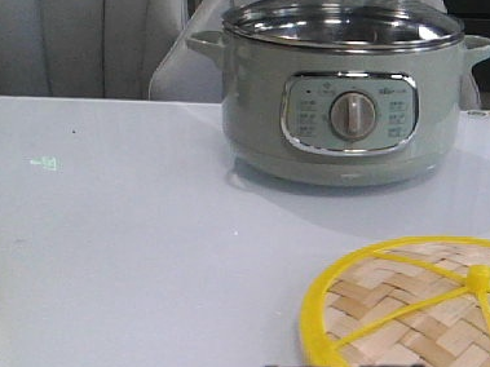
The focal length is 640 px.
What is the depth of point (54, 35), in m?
1.473
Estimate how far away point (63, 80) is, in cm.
150.2
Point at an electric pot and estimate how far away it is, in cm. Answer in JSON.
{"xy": [344, 70], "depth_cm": 54.3}
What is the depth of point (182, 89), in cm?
92.9
